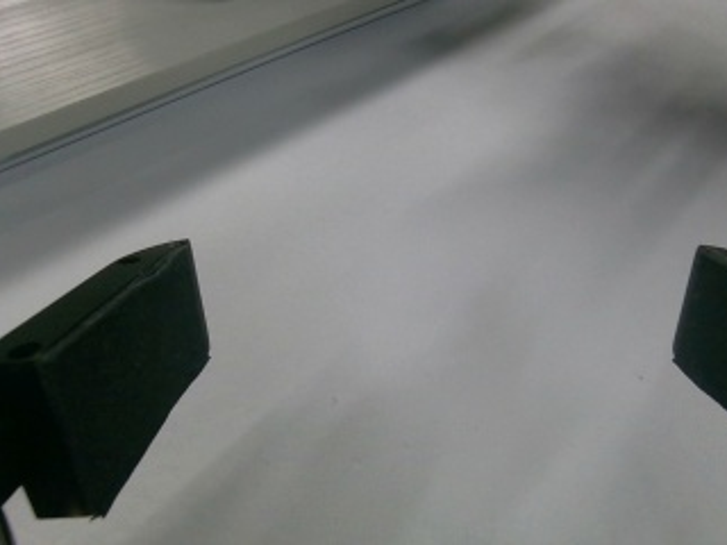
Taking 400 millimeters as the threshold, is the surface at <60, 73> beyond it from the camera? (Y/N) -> N.
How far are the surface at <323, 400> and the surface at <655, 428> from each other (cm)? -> 9.3 centimeters.
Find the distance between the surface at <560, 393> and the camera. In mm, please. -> 136 millimeters.
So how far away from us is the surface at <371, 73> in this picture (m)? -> 0.222 meters.
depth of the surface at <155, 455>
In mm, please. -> 122 millimeters.
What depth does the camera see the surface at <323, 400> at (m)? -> 0.132 meters.
